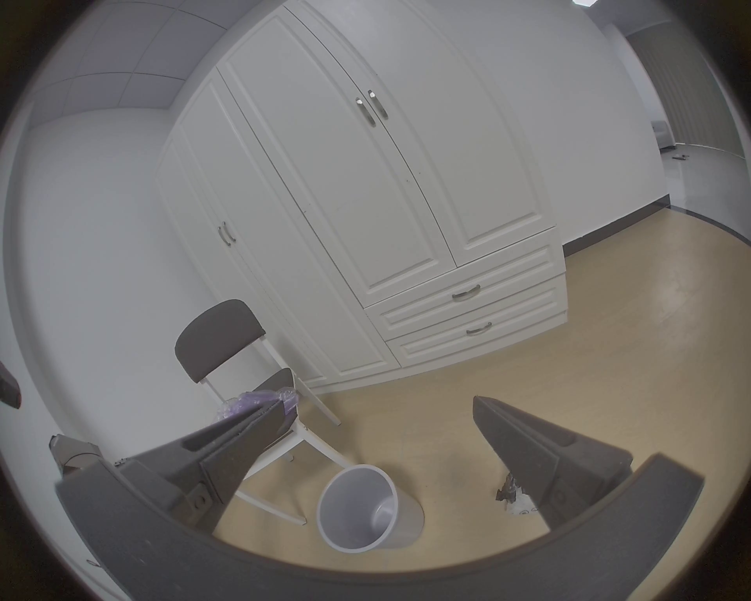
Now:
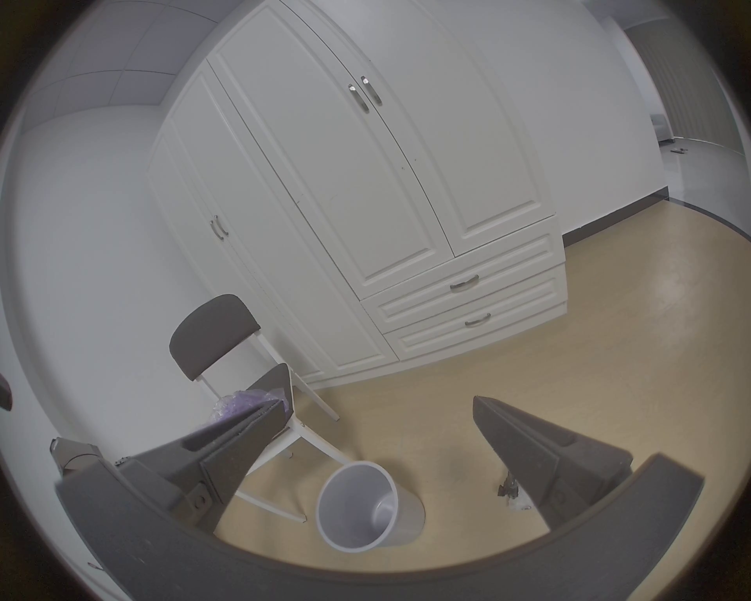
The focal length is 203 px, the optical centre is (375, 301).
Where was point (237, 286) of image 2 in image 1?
[243, 292]
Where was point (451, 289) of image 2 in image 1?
[453, 298]
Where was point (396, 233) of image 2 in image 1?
[400, 243]
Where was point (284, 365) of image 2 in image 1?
[288, 370]
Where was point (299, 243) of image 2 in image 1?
[305, 251]
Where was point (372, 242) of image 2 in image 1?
[377, 251]
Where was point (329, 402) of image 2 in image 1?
[331, 407]
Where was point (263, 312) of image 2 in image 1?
[268, 317]
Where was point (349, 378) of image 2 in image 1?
[352, 384]
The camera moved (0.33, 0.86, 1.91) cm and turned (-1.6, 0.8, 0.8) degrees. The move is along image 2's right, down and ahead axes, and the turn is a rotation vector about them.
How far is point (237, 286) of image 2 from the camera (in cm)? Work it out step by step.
In image 1: (243, 292)
Lens distortion: too large to triangulate
Depth ≈ 89.8 cm
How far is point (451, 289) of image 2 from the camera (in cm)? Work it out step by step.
In image 1: (453, 298)
Lens distortion: small
Corrected for the turn = (453, 298) rotated by (1.6, -0.8, -0.8) degrees = (450, 291)
Disparity in y = 291 − 289 = 2 px, too small to triangulate
Depth ≈ 71.8 cm
